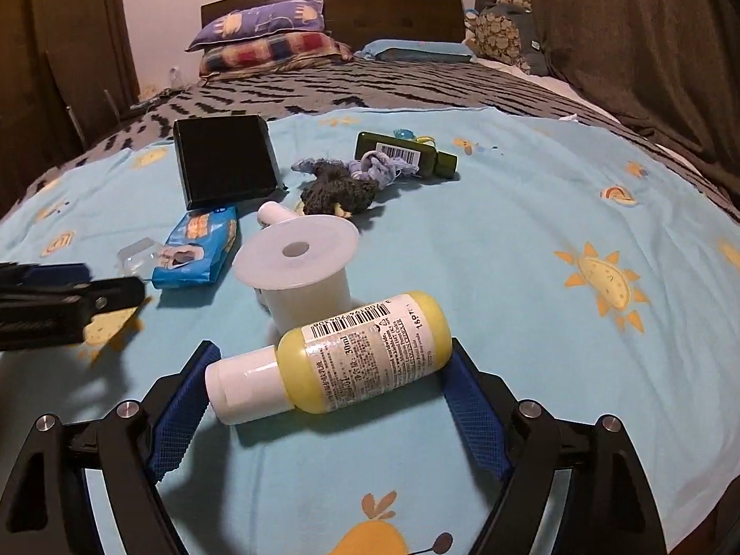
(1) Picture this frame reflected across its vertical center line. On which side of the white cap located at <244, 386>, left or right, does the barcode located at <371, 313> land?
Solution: left
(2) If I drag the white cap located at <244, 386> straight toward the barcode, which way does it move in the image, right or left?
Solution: right
